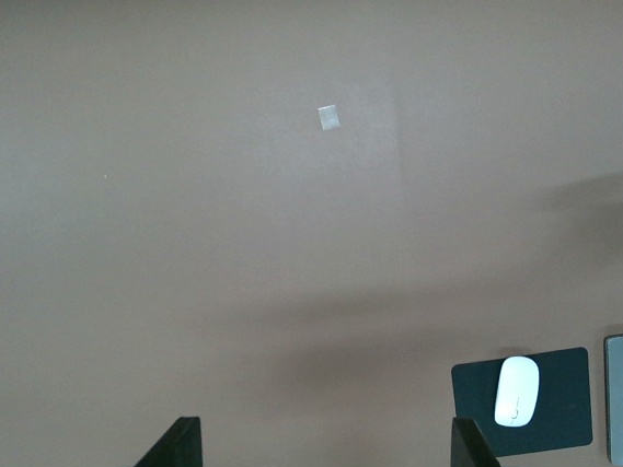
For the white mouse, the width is 6 centimetres.
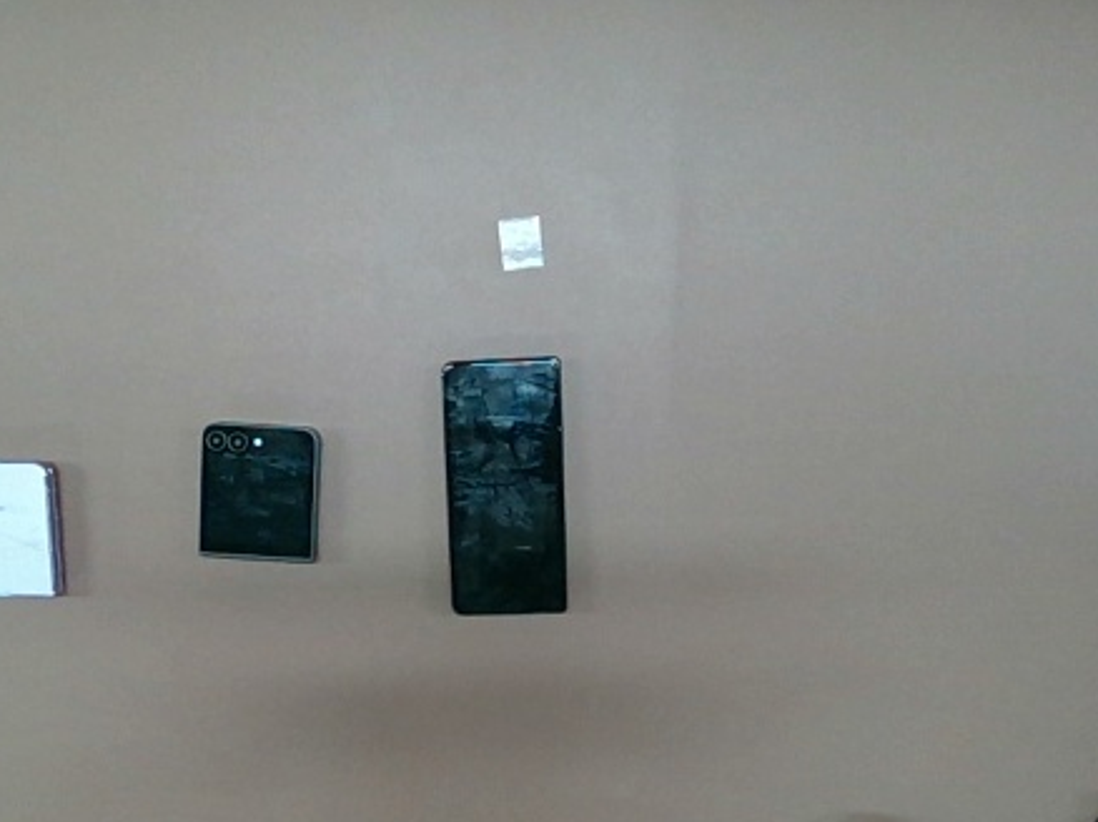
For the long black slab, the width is 7 centimetres.
